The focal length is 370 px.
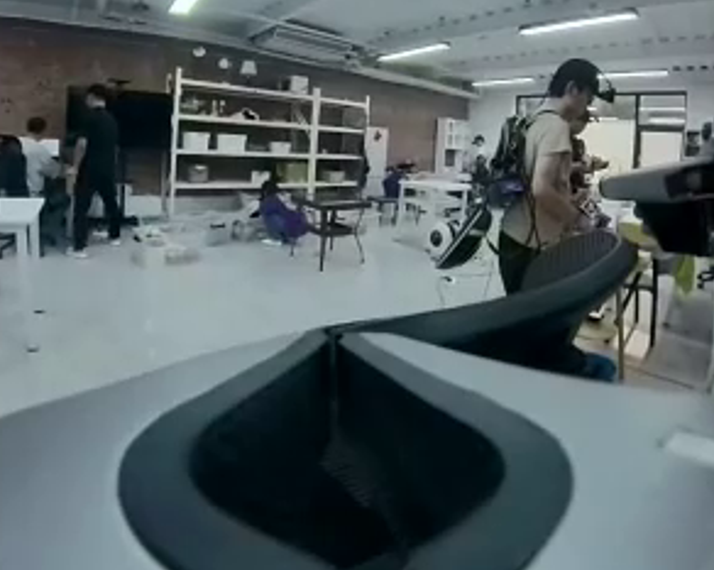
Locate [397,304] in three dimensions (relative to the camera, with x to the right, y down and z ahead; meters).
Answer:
(0.317, 0.158, 3.035)

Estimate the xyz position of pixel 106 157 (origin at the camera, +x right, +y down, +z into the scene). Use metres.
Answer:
(-2.529, -1.122, 3.083)

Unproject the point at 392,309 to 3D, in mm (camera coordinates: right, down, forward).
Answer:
(269, 189, 2930)

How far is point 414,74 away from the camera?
4.61m

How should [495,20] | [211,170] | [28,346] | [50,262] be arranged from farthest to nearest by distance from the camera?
1. [211,170]
2. [495,20]
3. [50,262]
4. [28,346]

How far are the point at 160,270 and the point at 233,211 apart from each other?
1778 millimetres

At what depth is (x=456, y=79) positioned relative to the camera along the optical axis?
4676mm

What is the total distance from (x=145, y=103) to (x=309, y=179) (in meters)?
2.42

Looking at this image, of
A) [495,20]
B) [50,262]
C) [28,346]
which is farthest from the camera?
[495,20]

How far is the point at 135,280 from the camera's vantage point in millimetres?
2886

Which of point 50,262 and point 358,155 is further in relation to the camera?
point 358,155

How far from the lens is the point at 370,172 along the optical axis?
5118 mm

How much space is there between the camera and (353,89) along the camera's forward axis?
467.7cm

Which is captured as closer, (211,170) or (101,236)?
(101,236)

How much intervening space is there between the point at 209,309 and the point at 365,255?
1.96m

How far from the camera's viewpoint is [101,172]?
3.12 m

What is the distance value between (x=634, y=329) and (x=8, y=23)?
719.9 centimetres

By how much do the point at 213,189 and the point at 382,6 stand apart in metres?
3.21

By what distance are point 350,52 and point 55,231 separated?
4408mm

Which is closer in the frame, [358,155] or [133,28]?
[133,28]

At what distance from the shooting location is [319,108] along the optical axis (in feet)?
15.36

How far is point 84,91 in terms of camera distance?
324.0 cm

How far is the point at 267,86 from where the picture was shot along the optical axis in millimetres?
4421
